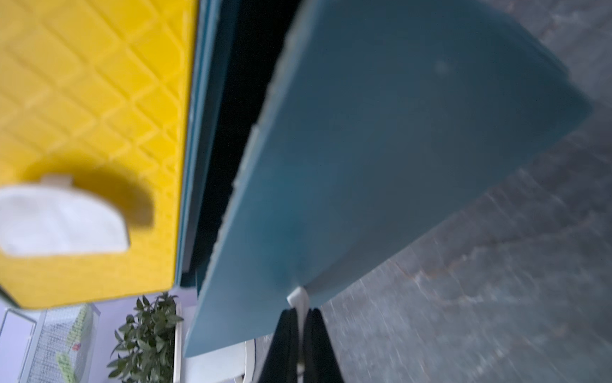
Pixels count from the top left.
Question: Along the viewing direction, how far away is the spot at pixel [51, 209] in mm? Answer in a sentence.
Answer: The depth is 69 millimetres.

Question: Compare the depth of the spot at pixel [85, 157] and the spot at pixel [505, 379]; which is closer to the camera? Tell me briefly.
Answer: The spot at pixel [85, 157], I think.

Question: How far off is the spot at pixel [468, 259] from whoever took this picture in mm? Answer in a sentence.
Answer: I'd estimate 144 millimetres.

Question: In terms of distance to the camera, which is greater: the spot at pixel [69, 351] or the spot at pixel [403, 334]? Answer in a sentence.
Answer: The spot at pixel [69, 351], it's more distant.

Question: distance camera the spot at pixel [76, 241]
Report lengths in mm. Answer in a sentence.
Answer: It's roughly 79 millimetres from the lens.

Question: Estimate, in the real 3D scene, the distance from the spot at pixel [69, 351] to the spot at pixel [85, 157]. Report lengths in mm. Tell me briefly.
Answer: 556 millimetres

